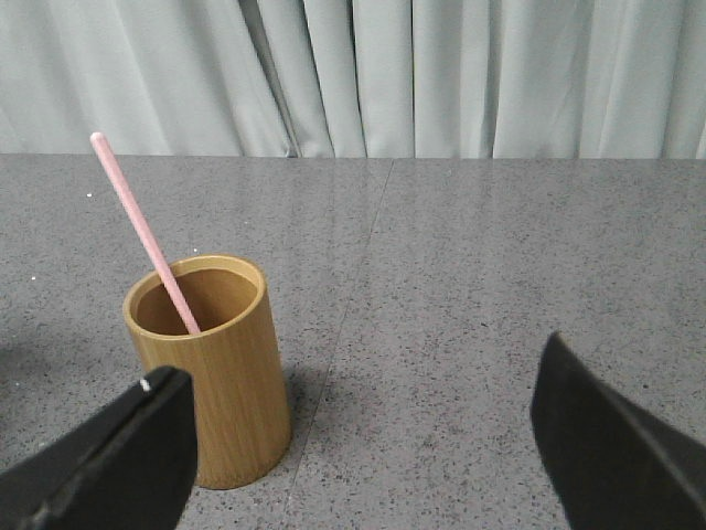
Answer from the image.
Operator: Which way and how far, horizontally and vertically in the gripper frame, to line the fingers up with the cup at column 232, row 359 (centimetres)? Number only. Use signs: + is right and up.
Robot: (-7.0, -9.2)
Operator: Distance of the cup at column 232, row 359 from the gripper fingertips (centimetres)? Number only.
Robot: 20.2
